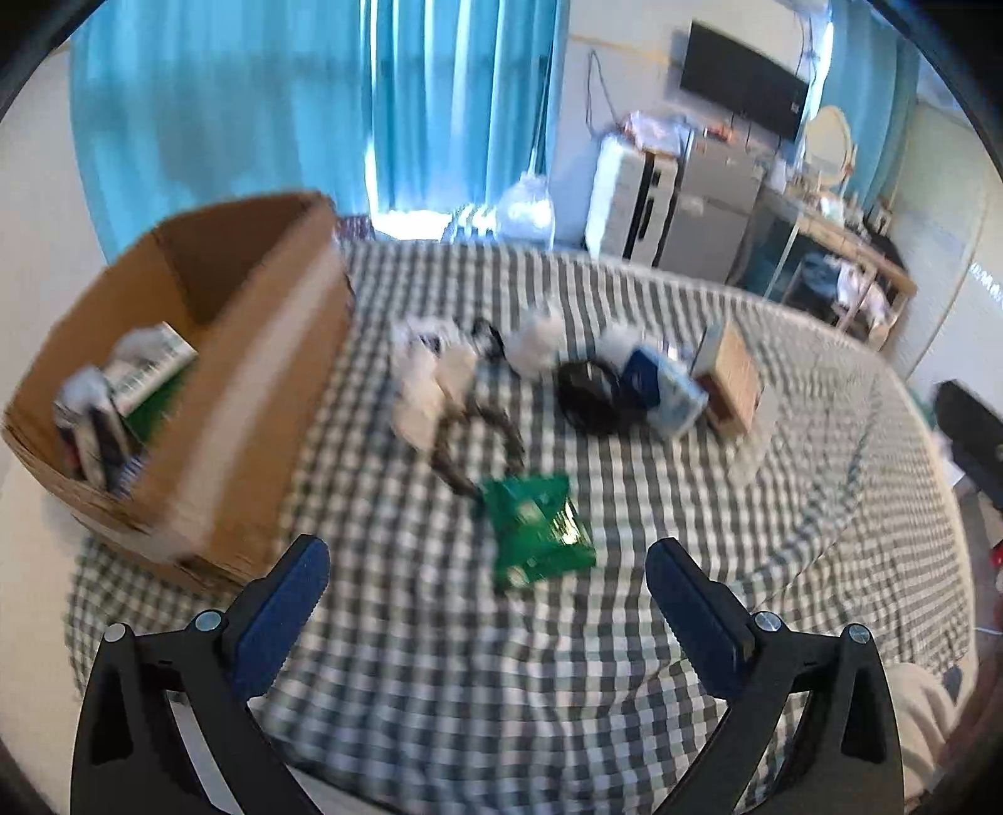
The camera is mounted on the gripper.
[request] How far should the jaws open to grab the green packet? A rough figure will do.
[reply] about 2 inches
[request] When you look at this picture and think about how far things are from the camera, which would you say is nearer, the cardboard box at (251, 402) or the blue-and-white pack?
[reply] the cardboard box
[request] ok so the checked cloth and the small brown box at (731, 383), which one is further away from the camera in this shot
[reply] the small brown box
